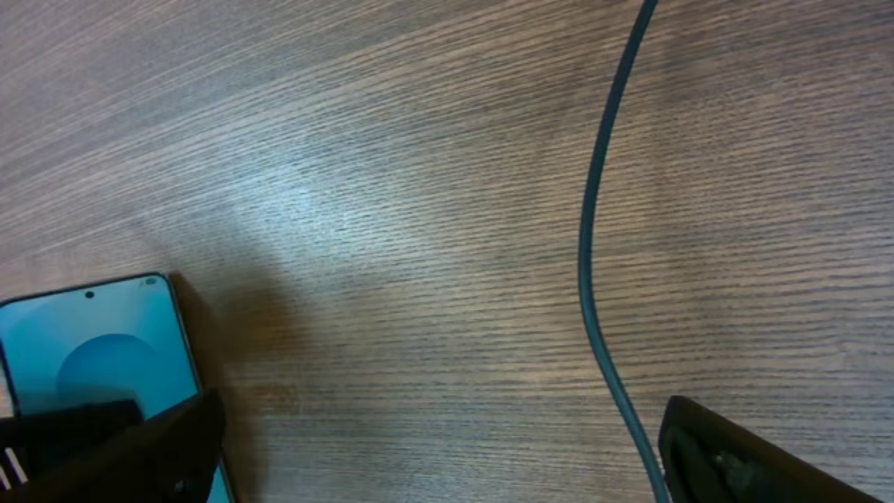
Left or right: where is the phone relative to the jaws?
left

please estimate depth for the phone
about 201 millimetres

